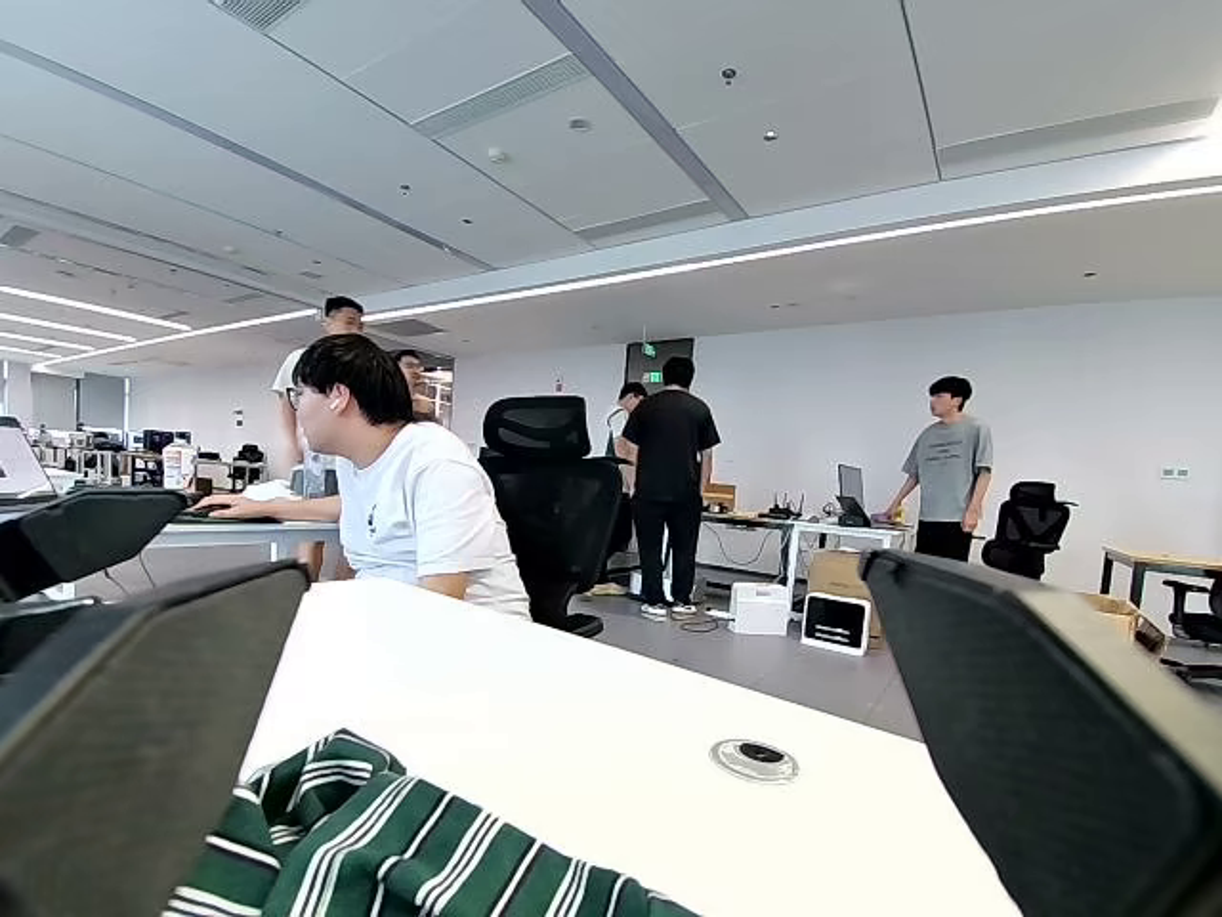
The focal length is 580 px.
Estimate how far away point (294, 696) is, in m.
0.44
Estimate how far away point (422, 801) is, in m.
0.27
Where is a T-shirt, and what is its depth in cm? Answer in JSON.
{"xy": [417, 516], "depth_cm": 109.9}
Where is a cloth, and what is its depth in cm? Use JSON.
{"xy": [333, 835], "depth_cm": 24.5}
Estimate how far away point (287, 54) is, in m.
2.67
